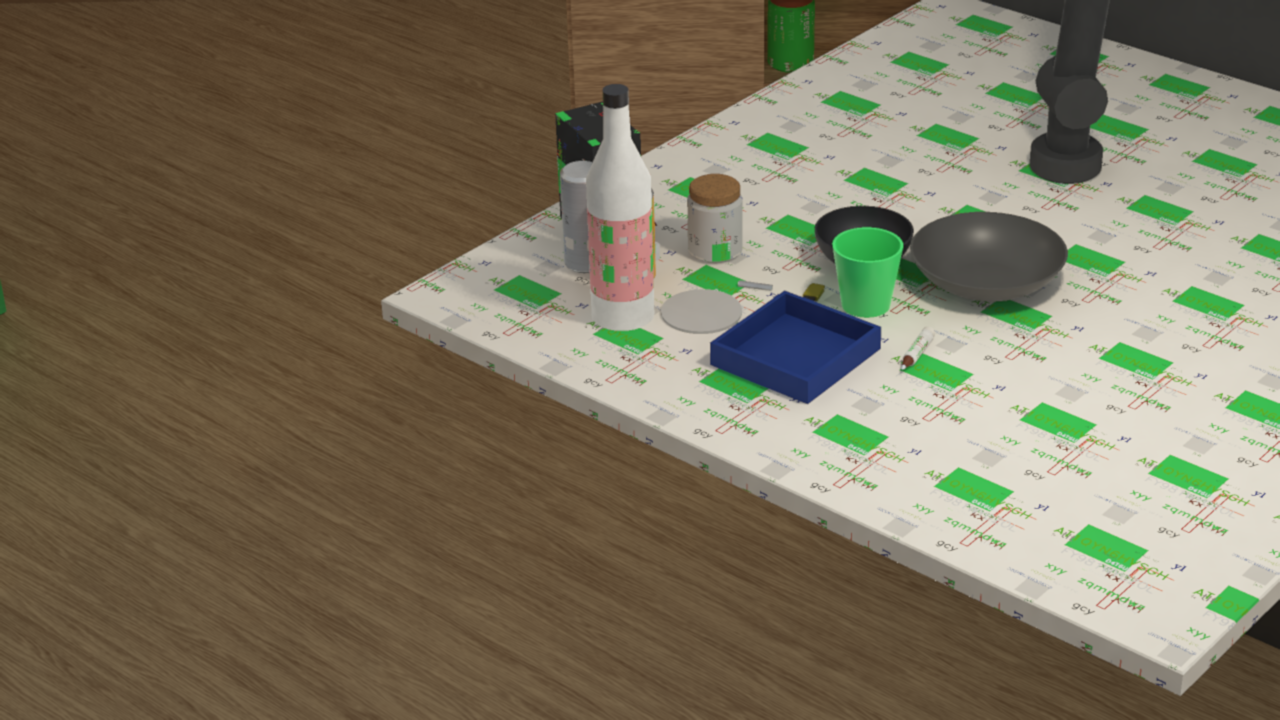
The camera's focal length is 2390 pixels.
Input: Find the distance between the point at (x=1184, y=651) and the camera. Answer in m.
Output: 2.34 meters
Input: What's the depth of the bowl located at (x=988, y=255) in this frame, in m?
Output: 2.98 meters
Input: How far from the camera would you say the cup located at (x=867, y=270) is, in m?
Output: 2.83 meters
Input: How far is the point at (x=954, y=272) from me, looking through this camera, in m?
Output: 2.95 meters
